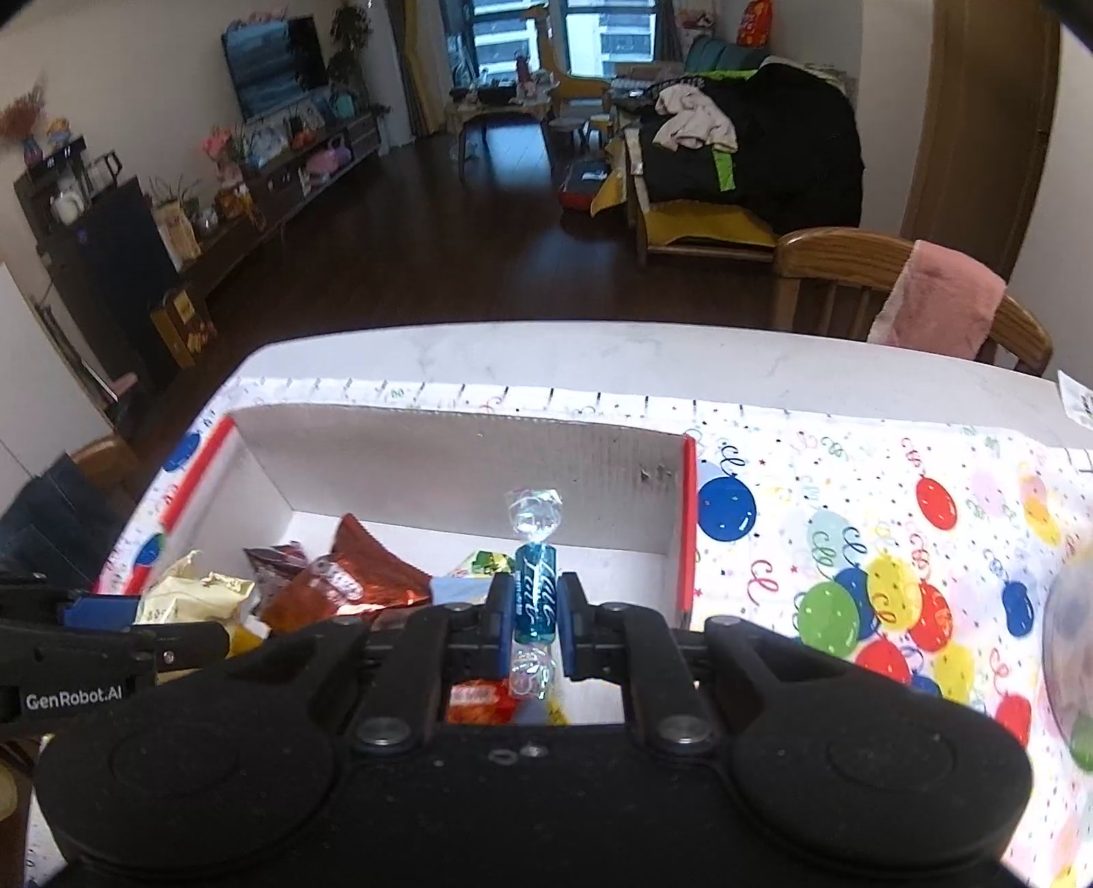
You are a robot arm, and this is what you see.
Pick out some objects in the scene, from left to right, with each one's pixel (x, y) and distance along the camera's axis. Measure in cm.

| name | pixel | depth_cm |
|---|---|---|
| wooden chair | [106, 462] | 44.6 |
| brown cardboard box | [184, 323] | 176.7 |
| white cardboard box | [434, 488] | 30.0 |
| orange snack packet | [481, 702] | 19.9 |
| black jacket | [798, 164] | 129.3 |
| wooden chair | [872, 264] | 53.3 |
| pink towel | [943, 301] | 49.4 |

